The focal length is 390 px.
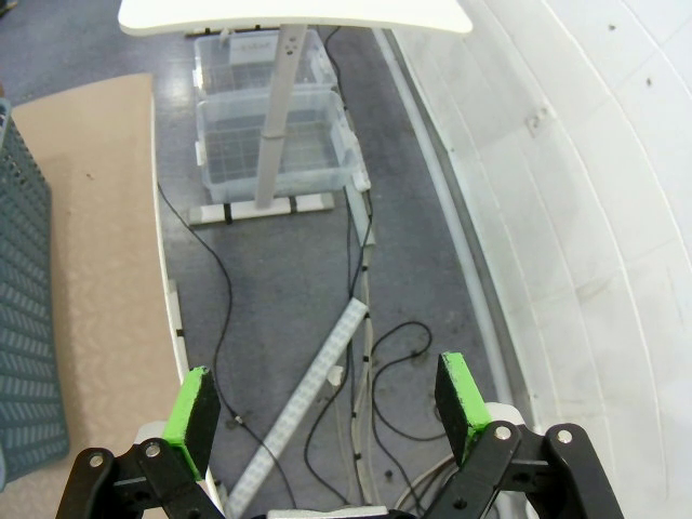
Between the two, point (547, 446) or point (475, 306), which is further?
point (475, 306)

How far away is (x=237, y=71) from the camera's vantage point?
1.473 m

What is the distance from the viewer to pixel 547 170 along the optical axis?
104.7 cm

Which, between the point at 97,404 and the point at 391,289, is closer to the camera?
the point at 97,404

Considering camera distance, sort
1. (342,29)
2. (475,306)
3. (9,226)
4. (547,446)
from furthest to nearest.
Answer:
(342,29) > (475,306) > (9,226) > (547,446)

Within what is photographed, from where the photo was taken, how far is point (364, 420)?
3.863ft

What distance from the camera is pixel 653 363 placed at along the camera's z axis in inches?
30.47

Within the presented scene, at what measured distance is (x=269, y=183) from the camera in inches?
45.35

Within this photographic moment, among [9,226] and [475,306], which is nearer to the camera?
[9,226]

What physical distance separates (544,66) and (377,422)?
1.206 m

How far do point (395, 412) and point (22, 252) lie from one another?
1.155 metres

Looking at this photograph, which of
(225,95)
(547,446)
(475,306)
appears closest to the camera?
(547,446)

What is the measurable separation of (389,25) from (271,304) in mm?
907

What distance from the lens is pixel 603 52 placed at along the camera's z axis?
0.746 meters

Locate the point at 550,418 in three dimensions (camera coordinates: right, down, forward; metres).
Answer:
(0.701, 0.512, 1.157)

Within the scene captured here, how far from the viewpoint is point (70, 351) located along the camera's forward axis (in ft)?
0.941

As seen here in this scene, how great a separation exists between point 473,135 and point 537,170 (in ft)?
1.128

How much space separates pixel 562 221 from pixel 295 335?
0.887 meters

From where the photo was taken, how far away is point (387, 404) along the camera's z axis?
121.0 centimetres

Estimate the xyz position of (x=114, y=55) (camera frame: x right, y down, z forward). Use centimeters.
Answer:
(-106.6, -98.2, 140.2)

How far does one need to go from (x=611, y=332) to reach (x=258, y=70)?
1609 millimetres

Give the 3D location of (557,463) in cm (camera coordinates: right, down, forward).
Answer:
(5.3, 4.8, 8.0)

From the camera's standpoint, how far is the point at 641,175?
0.749 meters
